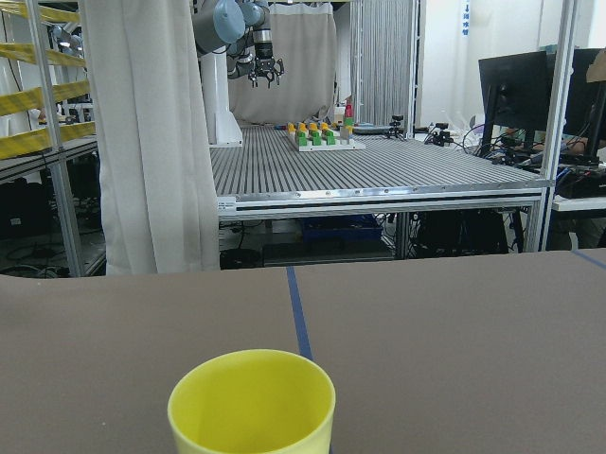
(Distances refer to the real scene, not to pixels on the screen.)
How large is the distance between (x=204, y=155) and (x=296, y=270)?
644 mm

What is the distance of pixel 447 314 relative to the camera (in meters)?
0.455

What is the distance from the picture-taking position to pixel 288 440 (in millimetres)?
244

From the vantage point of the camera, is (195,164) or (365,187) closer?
(195,164)

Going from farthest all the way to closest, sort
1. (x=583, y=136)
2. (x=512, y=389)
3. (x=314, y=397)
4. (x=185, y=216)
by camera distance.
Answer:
(x=583, y=136) > (x=185, y=216) > (x=512, y=389) > (x=314, y=397)

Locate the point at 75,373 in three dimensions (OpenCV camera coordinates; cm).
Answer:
(-19.5, 12.3, 37.5)

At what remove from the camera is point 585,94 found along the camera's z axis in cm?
161.7

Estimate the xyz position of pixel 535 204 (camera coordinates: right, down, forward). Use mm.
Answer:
(664, -71, 1260)

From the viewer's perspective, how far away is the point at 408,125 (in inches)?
92.36

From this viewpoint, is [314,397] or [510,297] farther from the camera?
[510,297]

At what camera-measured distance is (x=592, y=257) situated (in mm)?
586

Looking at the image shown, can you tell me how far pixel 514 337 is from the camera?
41.0cm

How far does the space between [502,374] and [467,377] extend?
3.0cm

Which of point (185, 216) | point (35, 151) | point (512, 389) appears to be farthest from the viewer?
point (35, 151)

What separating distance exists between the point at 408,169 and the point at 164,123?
2.621 feet

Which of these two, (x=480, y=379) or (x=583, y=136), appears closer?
(x=480, y=379)

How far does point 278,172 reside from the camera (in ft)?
4.786

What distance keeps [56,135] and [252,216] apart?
1.546 metres

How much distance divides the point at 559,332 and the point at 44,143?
7.564 feet

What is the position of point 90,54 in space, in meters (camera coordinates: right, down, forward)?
(-0.477, -0.393, 0.983)

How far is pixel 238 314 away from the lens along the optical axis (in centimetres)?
46.5

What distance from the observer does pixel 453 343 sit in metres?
0.403

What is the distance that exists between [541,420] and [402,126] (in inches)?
87.47
